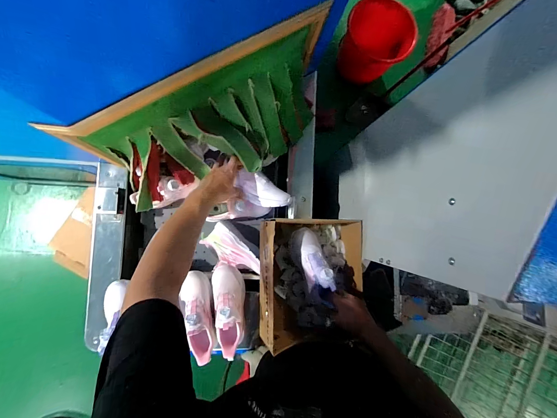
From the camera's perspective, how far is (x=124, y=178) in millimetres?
717

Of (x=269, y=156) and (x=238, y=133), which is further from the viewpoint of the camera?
(x=269, y=156)

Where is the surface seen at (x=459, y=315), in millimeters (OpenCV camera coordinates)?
(903, 528, 1308)

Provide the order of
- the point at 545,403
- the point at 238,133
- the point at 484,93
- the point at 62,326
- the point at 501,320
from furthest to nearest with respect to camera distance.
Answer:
the point at 62,326 → the point at 501,320 → the point at 545,403 → the point at 238,133 → the point at 484,93

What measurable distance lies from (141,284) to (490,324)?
1711 mm

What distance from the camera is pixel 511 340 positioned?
4.263 feet

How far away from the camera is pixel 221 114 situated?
612 millimetres

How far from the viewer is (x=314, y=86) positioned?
0.804 metres

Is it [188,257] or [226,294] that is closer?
[188,257]

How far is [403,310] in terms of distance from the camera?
0.575 m

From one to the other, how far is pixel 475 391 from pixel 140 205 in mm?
1644

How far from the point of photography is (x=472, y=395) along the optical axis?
1.237 metres

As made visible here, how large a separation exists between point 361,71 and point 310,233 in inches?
49.96

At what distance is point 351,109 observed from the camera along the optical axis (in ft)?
5.361

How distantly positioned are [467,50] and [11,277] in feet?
6.723

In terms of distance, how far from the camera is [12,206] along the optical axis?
1343mm

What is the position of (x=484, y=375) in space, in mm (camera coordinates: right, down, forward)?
(966, 780, 1234)

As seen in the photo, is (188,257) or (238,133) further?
(238,133)

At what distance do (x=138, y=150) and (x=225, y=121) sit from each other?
0.222 m

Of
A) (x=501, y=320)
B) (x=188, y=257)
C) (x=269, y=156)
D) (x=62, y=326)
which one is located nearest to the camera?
(x=188, y=257)

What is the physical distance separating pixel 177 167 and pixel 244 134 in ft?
0.614

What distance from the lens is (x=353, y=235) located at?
2.366 feet

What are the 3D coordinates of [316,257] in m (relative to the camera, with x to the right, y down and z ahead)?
(0.096, 0.124, 0.673)
